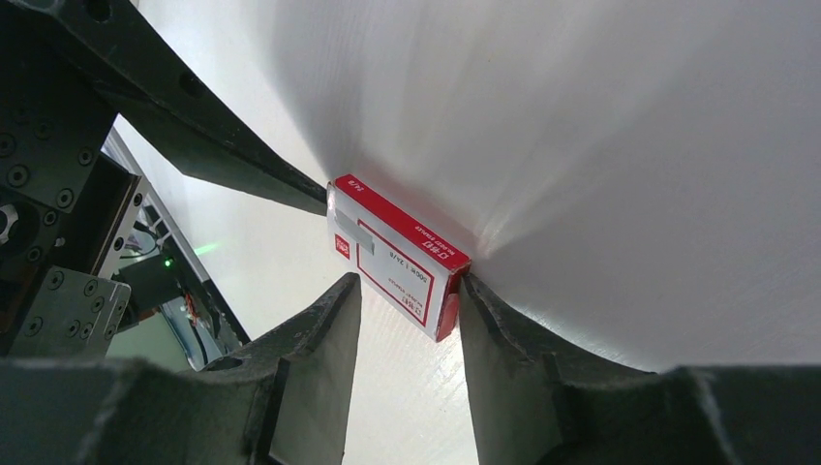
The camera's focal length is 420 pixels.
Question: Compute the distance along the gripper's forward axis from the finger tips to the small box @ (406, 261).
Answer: 0.6 cm from the fingertips.

